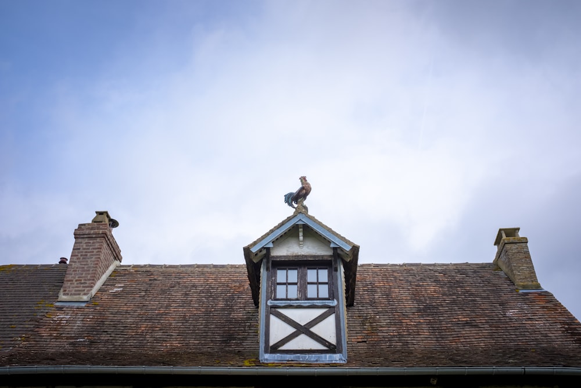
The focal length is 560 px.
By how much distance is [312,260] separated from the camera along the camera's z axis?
37.8 ft

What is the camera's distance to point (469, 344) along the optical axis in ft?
37.1

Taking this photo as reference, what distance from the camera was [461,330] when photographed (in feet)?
38.8

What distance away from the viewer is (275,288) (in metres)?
11.2

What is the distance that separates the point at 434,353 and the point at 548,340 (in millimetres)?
2531

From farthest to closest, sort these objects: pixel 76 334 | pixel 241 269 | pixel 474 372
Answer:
pixel 241 269, pixel 76 334, pixel 474 372

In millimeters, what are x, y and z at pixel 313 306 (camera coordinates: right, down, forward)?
(445, 2184, 10906)

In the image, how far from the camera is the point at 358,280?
1416cm

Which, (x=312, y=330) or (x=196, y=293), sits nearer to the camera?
(x=312, y=330)

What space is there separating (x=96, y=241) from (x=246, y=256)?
5080mm

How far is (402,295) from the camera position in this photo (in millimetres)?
13453

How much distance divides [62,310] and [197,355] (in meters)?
4.05

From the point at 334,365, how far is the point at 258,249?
8.93 feet

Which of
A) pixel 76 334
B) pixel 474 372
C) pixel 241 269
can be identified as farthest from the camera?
pixel 241 269

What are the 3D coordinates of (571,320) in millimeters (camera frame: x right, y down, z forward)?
(6106, 2747, 12211)

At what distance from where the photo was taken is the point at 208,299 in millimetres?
13438

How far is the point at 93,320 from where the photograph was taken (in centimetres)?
1248

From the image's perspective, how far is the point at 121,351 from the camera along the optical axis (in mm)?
11164

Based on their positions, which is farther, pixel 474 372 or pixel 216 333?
pixel 216 333

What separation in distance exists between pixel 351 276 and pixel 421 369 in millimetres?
2618

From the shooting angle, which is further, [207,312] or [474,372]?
[207,312]

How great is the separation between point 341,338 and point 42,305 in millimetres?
7235

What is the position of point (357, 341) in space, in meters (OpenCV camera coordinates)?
(1.35, 3.00, 11.46)
